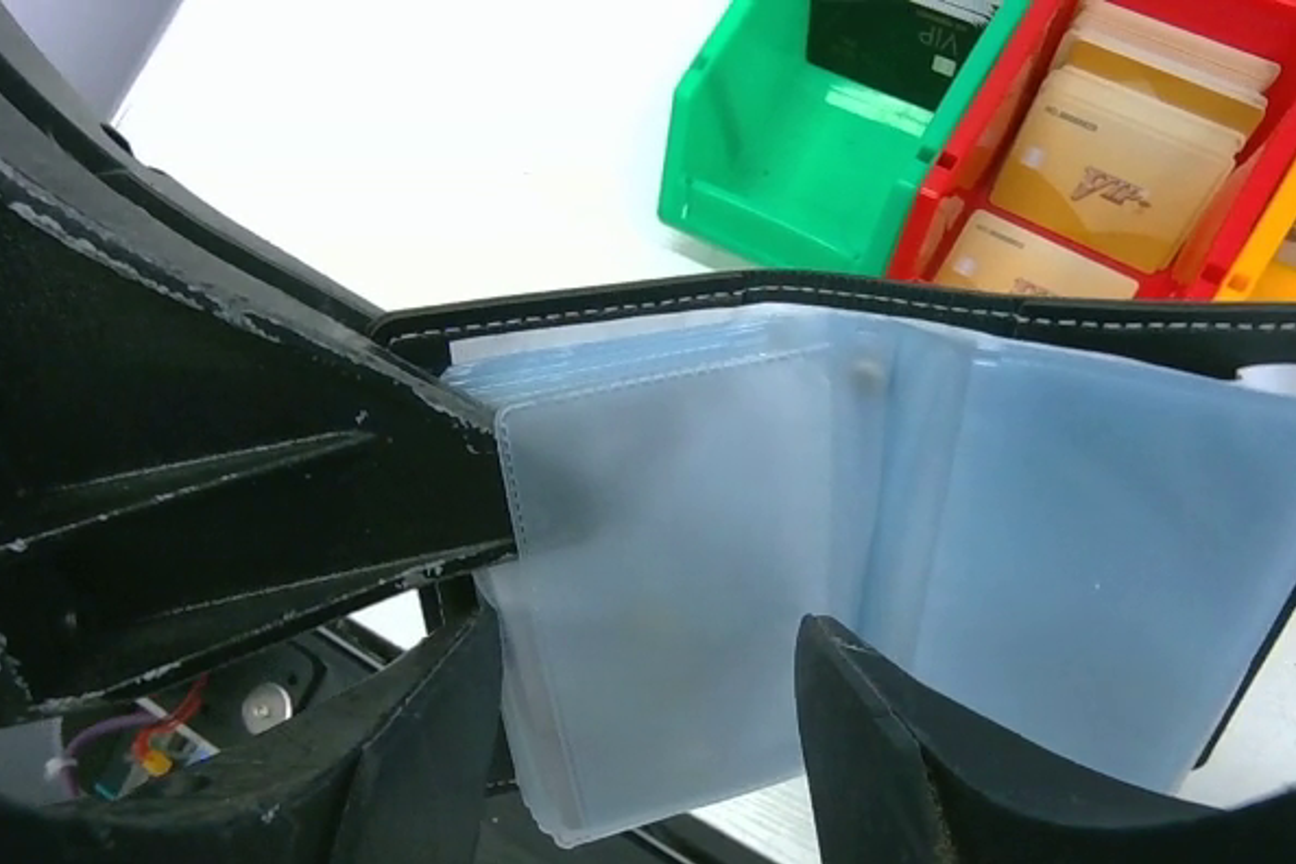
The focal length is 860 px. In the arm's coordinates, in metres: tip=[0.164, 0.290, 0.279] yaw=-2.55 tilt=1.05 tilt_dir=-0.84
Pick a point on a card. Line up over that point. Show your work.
Card: at (1111, 169)
Spot straight below the gripper: (650, 628)
Error right in the image ≈ 0.152 m
Error up in the image ≈ 0.219 m
Image right, in the arm's axes = (cos(yaw), sin(yaw)) = (cos(-2.55), sin(-2.55)) = (-0.830, -0.558)
Image up, in the arm's axes = (-sin(yaw), cos(yaw)) = (0.558, -0.830)
Move = error right * image right + error up * image up = 0.152 * (-0.830, -0.558) + 0.219 * (0.558, -0.830) = (-0.004, -0.267) m
Goal = tip + move = (0.164, 0.290) + (-0.004, -0.267) = (0.160, 0.023) m
Distance to move = sqrt((-0.004)^2 + (-0.267)^2) = 0.267 m
Lined up before the move (within 0.02 m)? 0.267 >= 0.02, so no
